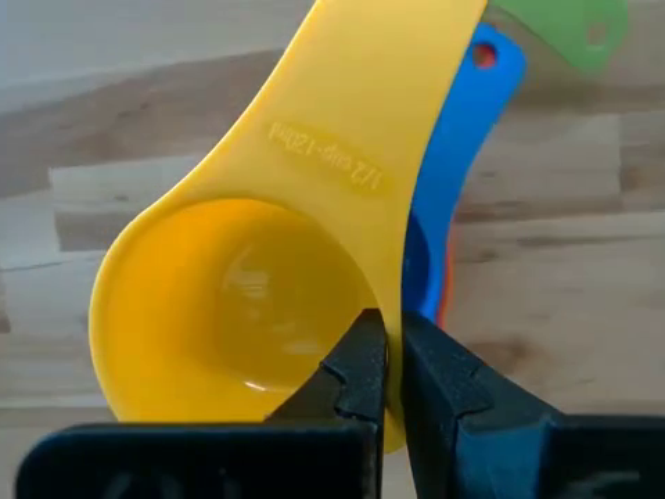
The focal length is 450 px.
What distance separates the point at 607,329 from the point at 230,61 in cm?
21.6

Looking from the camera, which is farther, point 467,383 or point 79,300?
point 79,300

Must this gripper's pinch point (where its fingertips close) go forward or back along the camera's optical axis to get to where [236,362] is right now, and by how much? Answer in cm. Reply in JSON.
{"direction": "forward", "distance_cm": 2.2}

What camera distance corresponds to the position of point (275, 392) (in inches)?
5.05

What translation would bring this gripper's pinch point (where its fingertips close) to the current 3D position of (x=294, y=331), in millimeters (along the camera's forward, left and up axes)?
(19, 25, -5)

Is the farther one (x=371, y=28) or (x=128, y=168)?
(x=128, y=168)

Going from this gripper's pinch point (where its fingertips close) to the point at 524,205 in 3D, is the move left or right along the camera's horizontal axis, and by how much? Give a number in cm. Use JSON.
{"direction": "right", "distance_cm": 7.2}

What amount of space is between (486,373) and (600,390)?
17.5 cm

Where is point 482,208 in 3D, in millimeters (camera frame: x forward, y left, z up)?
(204, -69, 19)

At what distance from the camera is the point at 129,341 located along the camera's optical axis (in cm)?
11.4

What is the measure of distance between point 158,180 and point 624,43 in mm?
222

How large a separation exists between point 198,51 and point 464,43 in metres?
0.165

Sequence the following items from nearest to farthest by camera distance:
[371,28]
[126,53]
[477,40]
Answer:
[371,28] → [477,40] → [126,53]

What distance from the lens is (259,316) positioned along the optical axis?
0.129 metres

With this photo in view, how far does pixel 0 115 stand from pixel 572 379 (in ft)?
1.044

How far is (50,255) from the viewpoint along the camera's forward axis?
0.810 feet

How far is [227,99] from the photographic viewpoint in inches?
8.57

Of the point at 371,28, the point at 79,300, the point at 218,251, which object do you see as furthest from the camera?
the point at 79,300

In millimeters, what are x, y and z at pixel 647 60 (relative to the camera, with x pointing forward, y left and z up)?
(184, -133, 80)

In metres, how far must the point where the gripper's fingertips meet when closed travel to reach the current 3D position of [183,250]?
0.057

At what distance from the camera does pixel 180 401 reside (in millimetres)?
119

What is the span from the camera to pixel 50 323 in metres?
0.253

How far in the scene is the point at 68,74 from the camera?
9.08 inches

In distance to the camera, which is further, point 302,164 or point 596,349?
point 596,349

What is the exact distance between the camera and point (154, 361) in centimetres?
11.9

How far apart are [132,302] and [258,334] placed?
35 millimetres

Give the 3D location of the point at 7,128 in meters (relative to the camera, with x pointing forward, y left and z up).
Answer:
(0.241, 0.171, 0.064)
